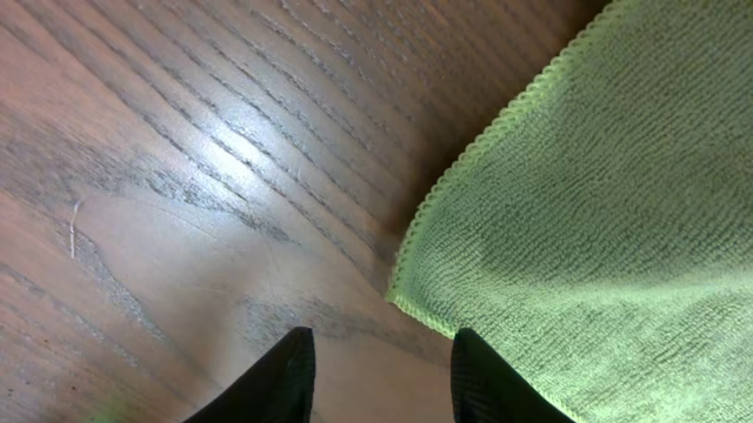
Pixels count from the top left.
1. How much space is there between your fingertips and the cloth near column 577, row 250?
Options: 4.3 centimetres | 7.1 centimetres
7.1 centimetres
